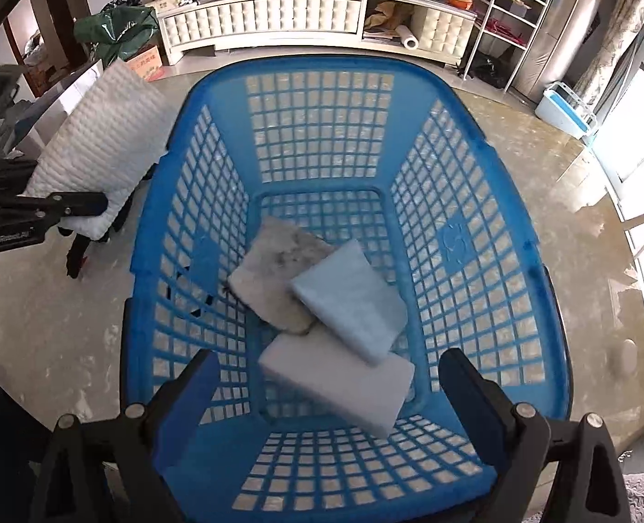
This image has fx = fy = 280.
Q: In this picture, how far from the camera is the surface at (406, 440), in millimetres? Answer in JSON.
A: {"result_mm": 150}
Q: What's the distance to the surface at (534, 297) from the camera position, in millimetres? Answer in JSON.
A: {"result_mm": 109}
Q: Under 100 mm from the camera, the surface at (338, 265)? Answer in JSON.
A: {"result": false}
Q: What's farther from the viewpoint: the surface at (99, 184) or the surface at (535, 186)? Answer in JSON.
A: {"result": "surface at (535, 186)"}
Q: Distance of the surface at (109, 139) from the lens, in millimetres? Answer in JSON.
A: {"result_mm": 142}
